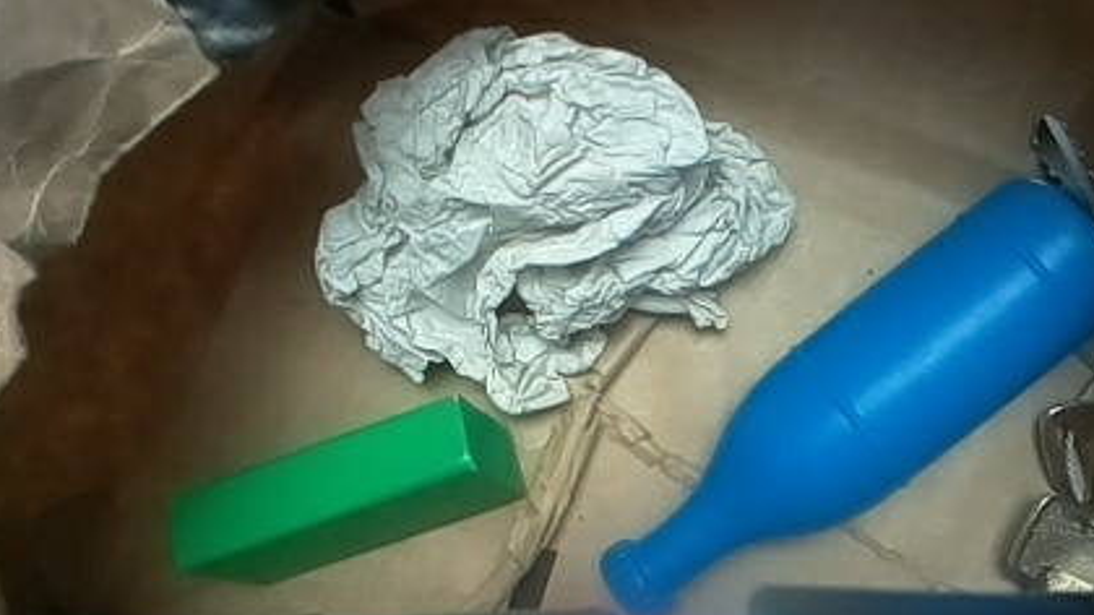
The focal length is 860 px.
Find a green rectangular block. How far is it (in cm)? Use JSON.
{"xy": [345, 493], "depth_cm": 15.8}
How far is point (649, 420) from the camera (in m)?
0.18
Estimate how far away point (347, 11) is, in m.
0.18
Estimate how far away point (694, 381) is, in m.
0.18
